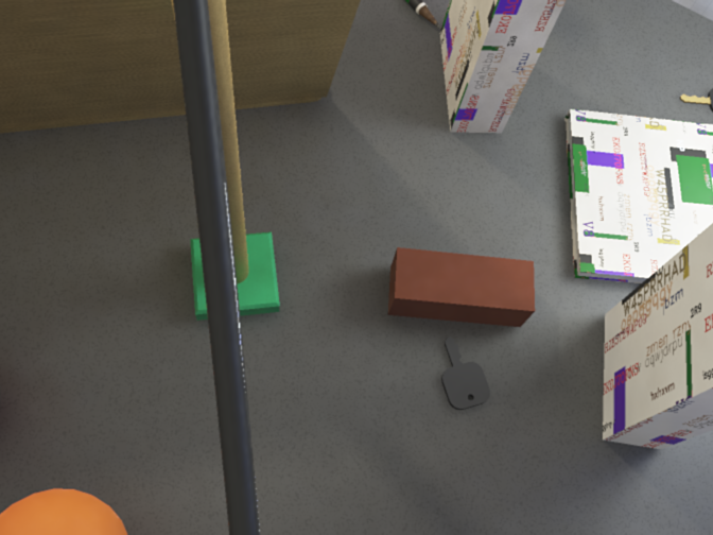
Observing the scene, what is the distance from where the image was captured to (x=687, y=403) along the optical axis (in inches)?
15.36

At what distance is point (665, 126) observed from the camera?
1.872 feet

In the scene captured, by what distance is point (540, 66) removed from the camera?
0.60 m

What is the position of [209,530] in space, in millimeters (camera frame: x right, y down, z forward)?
(-83, 149, 445)

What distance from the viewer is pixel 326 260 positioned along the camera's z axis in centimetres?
51.6

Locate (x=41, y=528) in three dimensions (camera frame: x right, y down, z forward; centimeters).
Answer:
(-15.0, 12.4, 37.6)

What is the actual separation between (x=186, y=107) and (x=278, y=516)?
316 millimetres

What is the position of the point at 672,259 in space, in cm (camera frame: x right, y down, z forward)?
(17.7, -0.4, 42.9)

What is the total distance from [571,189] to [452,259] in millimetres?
125

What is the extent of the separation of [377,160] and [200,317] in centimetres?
16.7

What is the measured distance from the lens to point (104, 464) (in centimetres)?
45.4

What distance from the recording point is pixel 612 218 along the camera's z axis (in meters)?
0.54

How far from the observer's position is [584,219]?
533mm

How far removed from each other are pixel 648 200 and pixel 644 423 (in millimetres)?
180

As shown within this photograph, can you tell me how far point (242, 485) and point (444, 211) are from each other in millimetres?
357

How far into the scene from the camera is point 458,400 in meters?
0.48

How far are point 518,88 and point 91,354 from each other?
0.32m

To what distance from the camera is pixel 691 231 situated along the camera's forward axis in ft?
1.76
